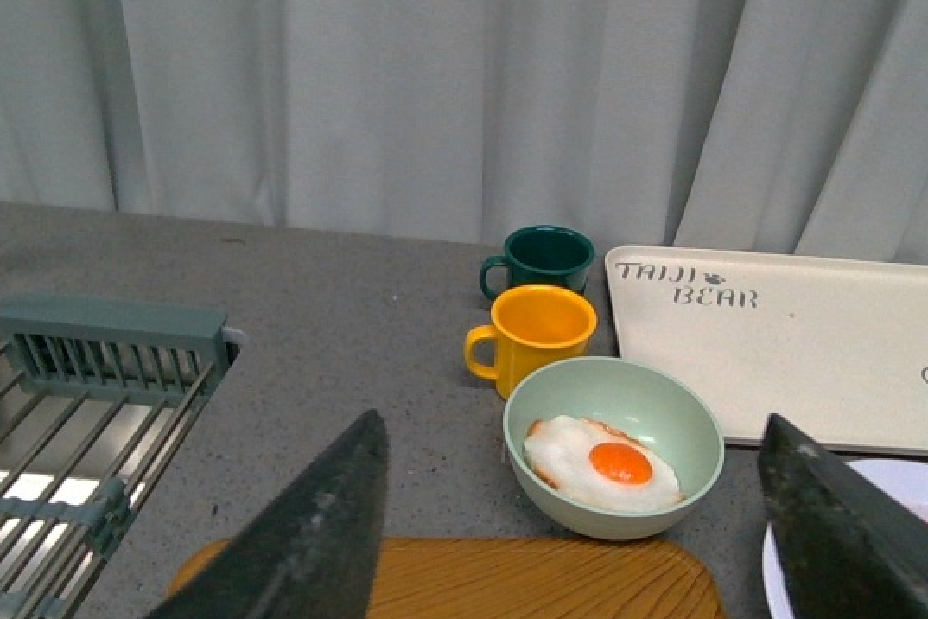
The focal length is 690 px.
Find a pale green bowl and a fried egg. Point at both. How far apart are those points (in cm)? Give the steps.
Pale green bowl: at (622, 391), depth ≈ 47.7 cm
Fried egg: at (602, 465), depth ≈ 43.5 cm
Offset across the image ≈ 4.7 cm
Depth offset = 47.7 - 43.5 = 4.2 cm
Distance = √(offset across the image² + depth offset²) = √(4.7² + 4.2²) = 6.3 cm
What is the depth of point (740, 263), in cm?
70.5
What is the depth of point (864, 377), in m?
0.57
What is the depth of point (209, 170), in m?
0.71
